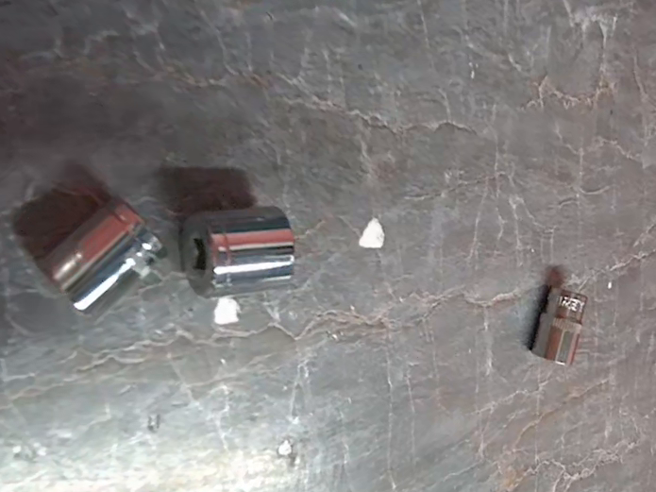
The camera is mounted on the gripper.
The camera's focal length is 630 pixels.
Query: Is the spot at pixel (574,424) more remote from the camera than the spot at pixel (135,347)? Reply YES or NO.
Result: YES
Query: Is the spot at pixel (653,409) more remote from the camera than the spot at pixel (277,154)? Reply YES or NO.
Result: YES
Query: How far is the spot at pixel (574,424) located from the spot at pixel (653,409)? A rough figure will do.
Result: 64 millimeters
Query: From the camera, how far is the spot at pixel (286,442)? A rough figure will do.
Result: 184 millimeters
Query: Quick check: how far is the spot at pixel (277,154) from the spot at pixel (428,135)? A rough figure will do.
Result: 51 millimeters
